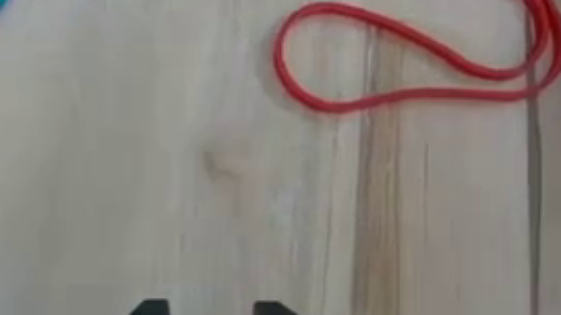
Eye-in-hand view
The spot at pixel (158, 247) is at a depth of 14 cm.
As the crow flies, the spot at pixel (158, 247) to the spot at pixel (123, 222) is 1 cm.
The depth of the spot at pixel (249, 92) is 16 cm.
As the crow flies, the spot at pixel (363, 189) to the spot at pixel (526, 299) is 5 cm.
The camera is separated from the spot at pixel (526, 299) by 16 cm.
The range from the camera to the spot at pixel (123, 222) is 14 cm.
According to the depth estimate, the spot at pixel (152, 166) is 15 cm from the camera.
